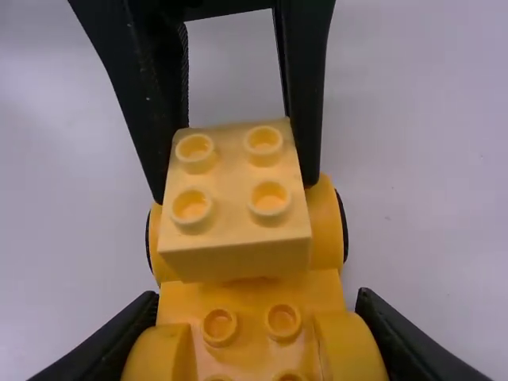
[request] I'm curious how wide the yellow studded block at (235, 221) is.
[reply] 3.3cm
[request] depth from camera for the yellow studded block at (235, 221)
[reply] 6.9cm
